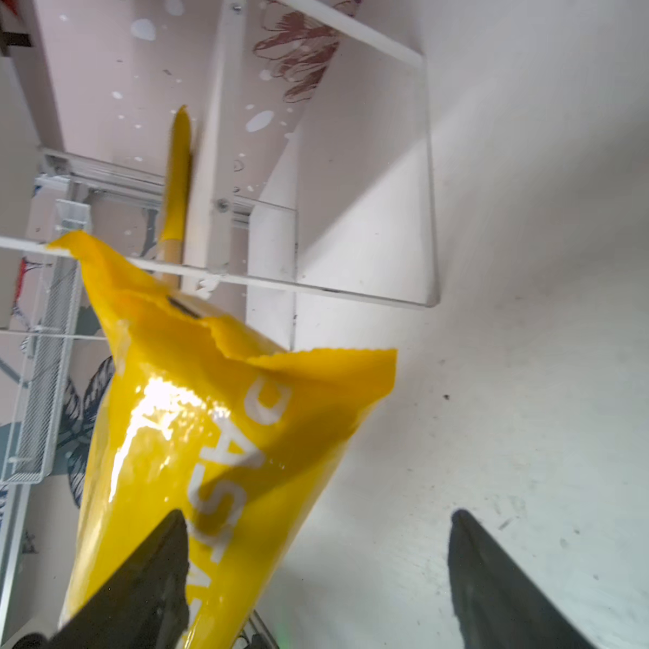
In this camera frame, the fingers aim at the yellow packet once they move up.
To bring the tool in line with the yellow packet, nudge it left.
